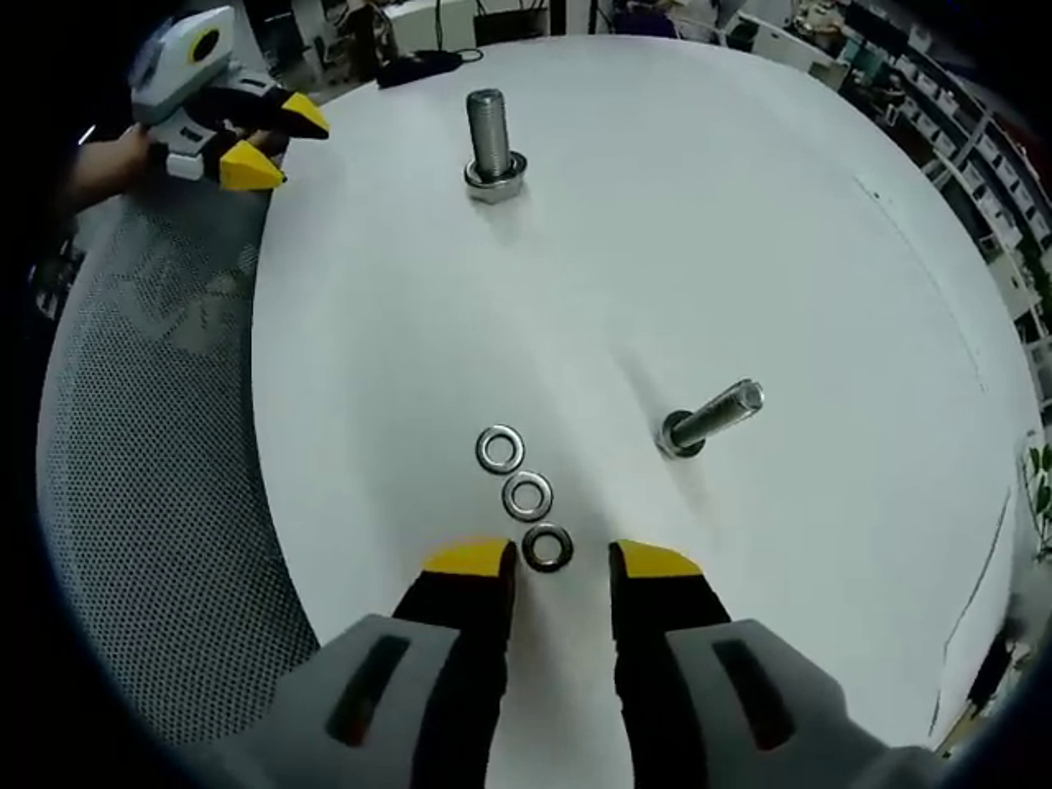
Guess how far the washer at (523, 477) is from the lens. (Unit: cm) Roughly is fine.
13 cm
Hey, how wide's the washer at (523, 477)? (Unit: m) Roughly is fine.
0.02 m
